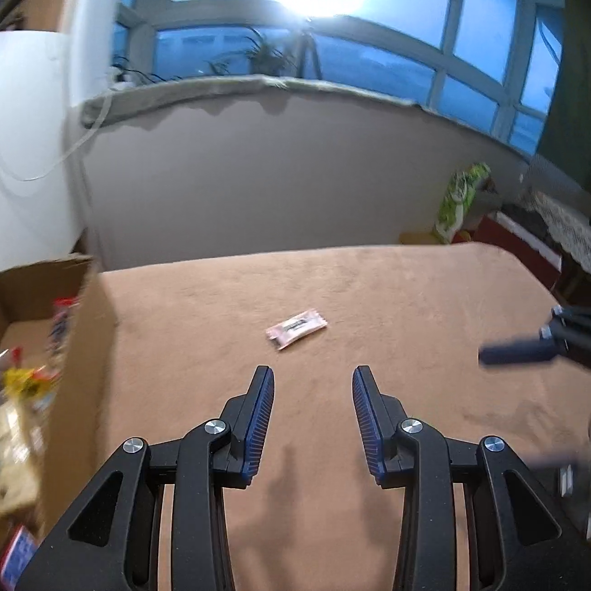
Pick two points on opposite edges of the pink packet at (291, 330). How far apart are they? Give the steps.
Actual span ≈ 4.9 cm
Edges: (271, 341), (321, 315)
Apparent span = sqrt((321 - 271)^2 + (341 - 315)^2) = 56 px
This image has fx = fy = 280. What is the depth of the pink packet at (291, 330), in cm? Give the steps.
Distance from the camera = focal length * actual span / apparent span = 280 * 4.9 / 56 = 24.5 cm
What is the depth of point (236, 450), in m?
0.072
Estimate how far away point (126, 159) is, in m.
0.471
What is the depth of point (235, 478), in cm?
6.5
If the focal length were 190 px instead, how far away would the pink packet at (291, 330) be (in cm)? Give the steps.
Distance from the camera = focal length * actual span / apparent span = 190 * 4.9 / 56 = 16.6 cm
